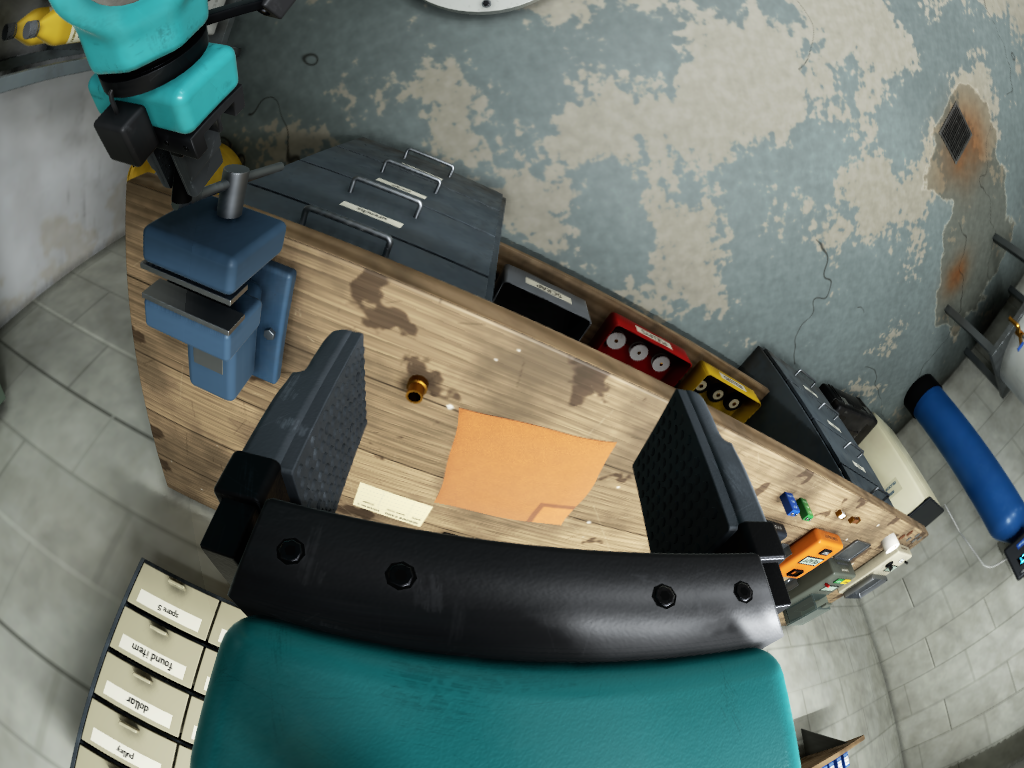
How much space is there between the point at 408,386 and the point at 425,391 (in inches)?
0.86

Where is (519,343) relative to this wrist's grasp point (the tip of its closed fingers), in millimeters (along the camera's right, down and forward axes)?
(8, -52, 335)

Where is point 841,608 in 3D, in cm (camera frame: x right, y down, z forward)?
(177.3, 120.8, 153.8)

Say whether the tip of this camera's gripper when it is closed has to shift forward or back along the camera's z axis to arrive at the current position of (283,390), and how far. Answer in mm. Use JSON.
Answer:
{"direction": "back", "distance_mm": 42}

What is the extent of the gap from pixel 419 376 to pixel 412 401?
0.03 m

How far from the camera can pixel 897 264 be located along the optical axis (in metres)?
1.21

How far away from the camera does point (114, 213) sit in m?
1.00

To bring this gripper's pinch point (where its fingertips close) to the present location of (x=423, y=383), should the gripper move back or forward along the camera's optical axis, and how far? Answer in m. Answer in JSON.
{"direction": "forward", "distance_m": 0.360}

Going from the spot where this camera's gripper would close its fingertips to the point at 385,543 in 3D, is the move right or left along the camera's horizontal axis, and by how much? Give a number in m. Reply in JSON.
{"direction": "left", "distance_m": 0.021}

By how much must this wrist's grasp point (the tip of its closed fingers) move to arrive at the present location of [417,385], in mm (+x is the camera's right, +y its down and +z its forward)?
(-112, -6, 354)

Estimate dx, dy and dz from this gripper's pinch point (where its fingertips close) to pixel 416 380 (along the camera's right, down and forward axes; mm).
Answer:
(-114, -12, 357)

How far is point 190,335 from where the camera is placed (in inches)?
12.08

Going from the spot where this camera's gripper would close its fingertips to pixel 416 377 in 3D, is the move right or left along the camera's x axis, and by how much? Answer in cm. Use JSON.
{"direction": "left", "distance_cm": 11.4}

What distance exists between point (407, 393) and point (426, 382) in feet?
0.09

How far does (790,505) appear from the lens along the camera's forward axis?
0.62 meters

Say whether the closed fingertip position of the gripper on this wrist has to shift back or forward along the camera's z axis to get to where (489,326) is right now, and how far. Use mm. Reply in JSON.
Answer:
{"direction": "forward", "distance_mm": 322}

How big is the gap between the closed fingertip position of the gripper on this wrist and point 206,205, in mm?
377

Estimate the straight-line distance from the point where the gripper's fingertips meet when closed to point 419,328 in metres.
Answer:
0.35

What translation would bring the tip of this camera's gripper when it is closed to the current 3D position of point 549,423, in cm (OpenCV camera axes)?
(4.8, 4.4, 41.1)

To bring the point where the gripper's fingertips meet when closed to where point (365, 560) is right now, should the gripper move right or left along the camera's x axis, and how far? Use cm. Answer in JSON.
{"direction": "left", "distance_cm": 2.3}
